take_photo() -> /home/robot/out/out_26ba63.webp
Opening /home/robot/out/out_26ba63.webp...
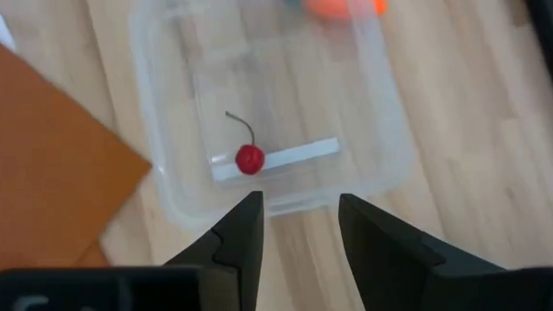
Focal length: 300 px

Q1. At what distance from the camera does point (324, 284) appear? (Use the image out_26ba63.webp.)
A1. Approx. 26.7 cm

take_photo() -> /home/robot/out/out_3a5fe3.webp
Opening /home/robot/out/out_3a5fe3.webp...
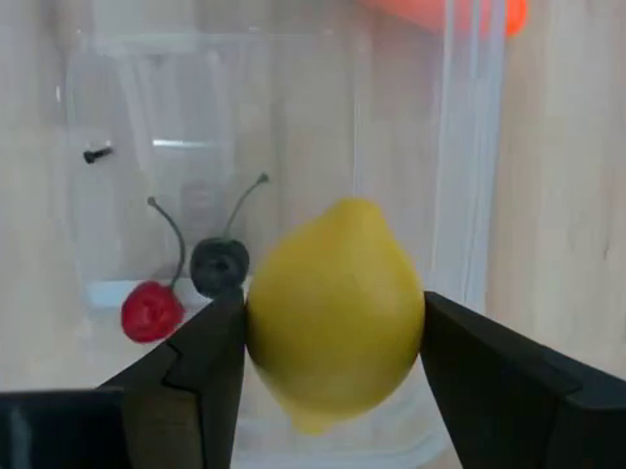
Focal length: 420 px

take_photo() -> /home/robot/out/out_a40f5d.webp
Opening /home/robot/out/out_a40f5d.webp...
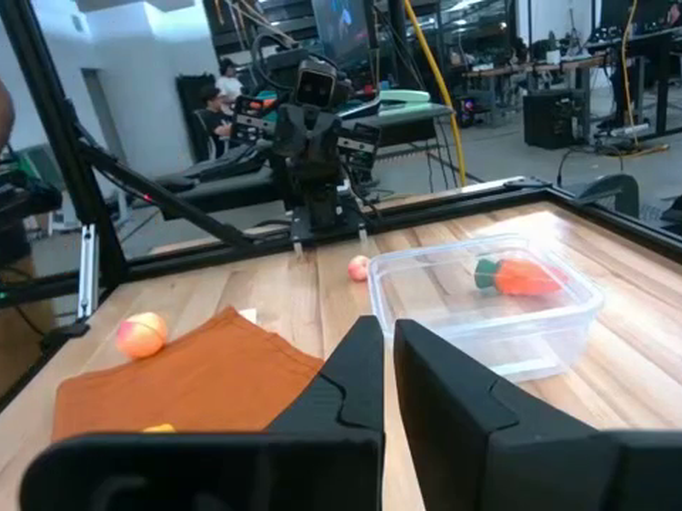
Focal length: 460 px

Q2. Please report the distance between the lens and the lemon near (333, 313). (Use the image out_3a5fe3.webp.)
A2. Approx. 9.0 cm

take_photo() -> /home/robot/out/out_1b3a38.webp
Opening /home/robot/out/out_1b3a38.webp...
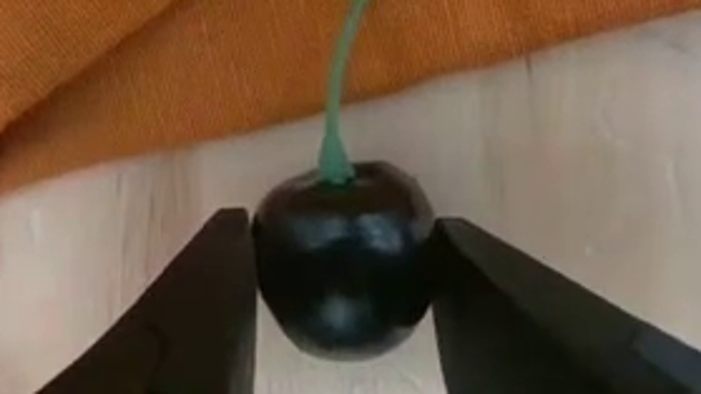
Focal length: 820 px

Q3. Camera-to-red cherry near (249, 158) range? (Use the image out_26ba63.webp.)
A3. Approx. 25.0 cm

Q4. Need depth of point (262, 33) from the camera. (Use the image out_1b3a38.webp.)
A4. Approx. 11.2 cm

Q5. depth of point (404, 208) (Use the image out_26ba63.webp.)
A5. Approx. 27.0 cm

